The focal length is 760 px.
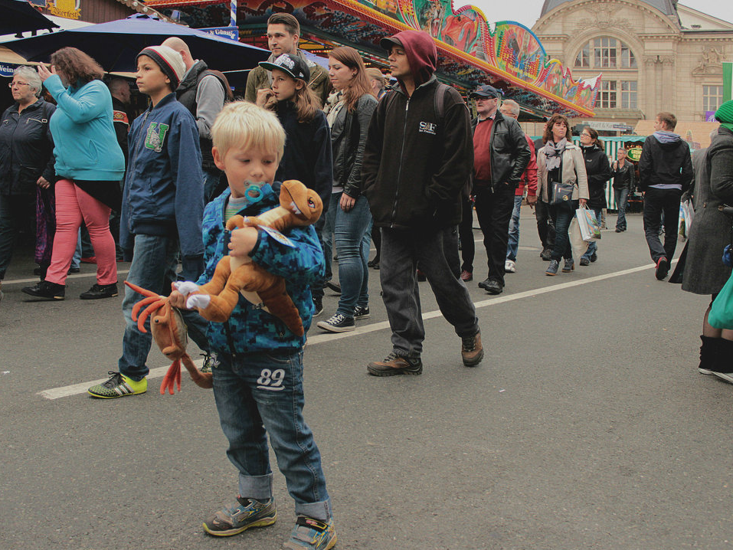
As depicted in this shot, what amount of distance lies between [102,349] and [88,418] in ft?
4.51

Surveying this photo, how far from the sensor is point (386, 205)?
444 centimetres

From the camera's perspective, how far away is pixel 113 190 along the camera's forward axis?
6199 millimetres

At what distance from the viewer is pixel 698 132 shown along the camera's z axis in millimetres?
54037

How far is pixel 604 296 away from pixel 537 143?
15044mm

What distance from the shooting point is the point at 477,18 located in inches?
655

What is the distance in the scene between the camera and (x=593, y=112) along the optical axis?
98.3 ft

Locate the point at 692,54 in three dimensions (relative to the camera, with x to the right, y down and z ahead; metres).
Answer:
(26.67, -18.00, 61.51)

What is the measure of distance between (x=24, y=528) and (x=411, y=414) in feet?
5.97

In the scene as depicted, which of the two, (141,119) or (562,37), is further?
(562,37)

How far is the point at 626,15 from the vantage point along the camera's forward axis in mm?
60246

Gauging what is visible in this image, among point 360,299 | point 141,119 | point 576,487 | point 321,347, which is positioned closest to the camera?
point 576,487

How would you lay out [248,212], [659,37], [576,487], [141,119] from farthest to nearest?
[659,37]
[141,119]
[576,487]
[248,212]

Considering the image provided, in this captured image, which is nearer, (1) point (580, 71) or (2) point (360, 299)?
(2) point (360, 299)

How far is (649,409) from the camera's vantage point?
12.8 ft

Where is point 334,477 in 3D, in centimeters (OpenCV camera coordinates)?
(-13, 80, 298)

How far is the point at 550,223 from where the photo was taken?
10.0 meters

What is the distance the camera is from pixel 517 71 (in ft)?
66.6

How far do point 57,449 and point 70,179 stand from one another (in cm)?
346

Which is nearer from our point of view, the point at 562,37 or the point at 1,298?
the point at 1,298

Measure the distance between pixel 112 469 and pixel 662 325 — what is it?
4.56 meters

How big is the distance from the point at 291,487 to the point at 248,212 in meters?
0.88

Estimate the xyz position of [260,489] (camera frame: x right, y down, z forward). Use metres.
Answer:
(-0.36, 0.72, 2.55)
